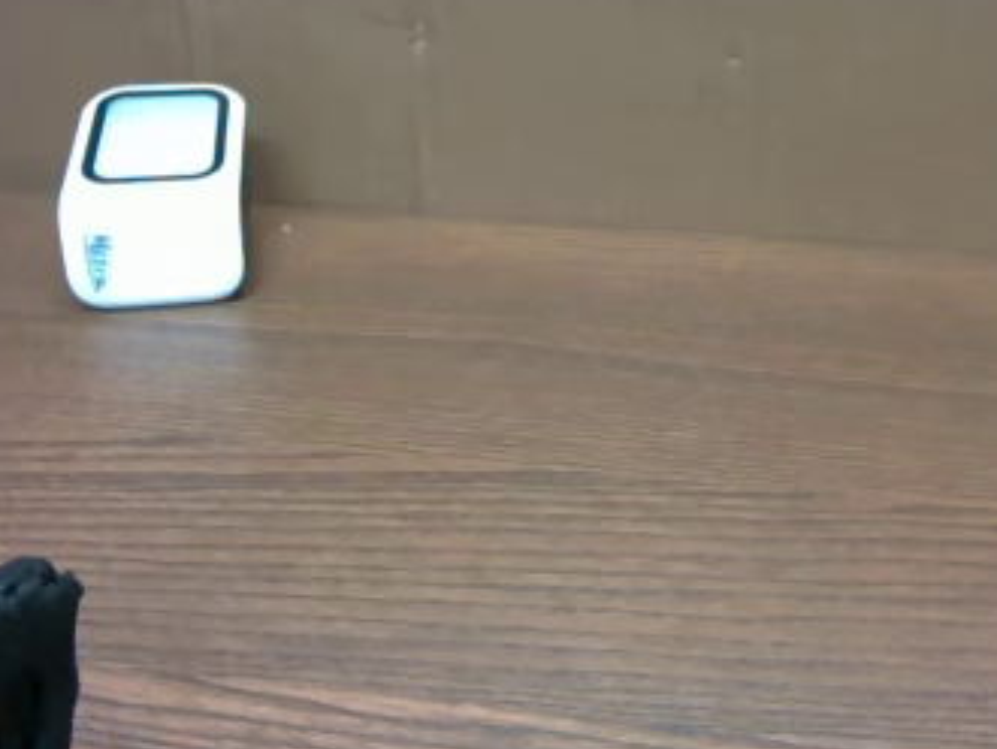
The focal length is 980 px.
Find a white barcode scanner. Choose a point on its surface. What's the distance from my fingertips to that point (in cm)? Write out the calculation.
Where the fingertips would meet: at (589, 615), depth ~ 9.5 cm
White barcode scanner: at (155, 173), depth ~ 51.8 cm
Ahead = object depth - fingertip depth = 51.8 - 9.5 = 42.3 cm
Right of the fingertips ~ -23.1 cm
Down from the fingertips ~ -7.8 cm
Straight-line distance = sqrt(ahead**2 + right**2 + down**2) = sqrt(42.3**2 + (-23.1)**2 + (-7.8)**2) = 48.8 cm
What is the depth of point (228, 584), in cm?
34.5
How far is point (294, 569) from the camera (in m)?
0.354
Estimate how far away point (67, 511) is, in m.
0.376
